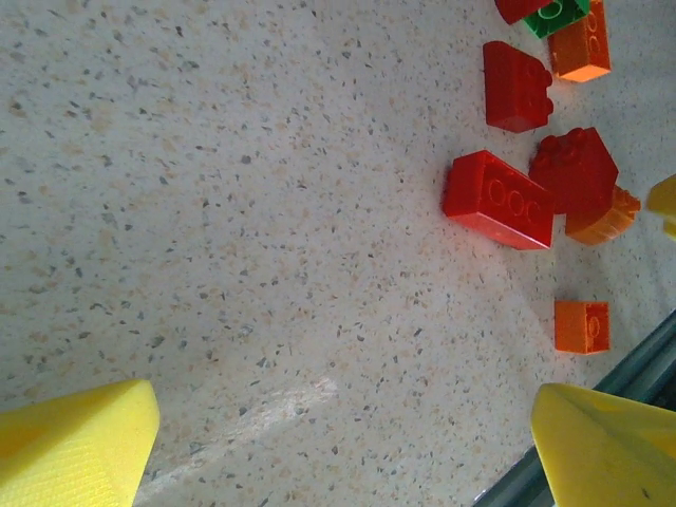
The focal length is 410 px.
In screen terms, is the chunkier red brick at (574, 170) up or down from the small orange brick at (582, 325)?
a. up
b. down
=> a
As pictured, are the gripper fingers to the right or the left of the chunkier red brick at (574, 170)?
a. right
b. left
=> b
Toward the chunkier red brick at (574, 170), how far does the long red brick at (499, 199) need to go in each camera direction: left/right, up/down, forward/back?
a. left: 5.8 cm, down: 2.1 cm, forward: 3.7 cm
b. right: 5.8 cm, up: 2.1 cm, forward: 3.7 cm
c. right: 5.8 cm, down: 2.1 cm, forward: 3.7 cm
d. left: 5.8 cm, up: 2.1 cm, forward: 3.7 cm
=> b
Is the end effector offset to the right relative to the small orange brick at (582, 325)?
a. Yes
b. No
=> b
